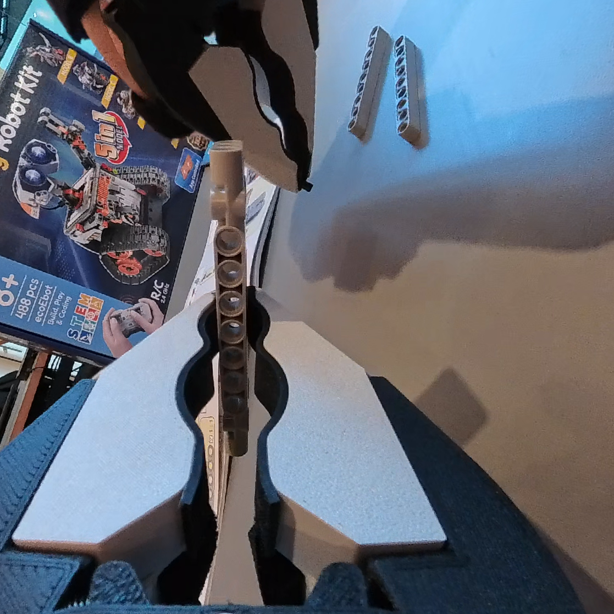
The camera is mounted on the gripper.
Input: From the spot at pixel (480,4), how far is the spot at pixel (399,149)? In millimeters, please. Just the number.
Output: 68
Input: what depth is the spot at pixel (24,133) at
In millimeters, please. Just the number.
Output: 408
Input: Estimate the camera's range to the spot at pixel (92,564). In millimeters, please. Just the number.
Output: 56
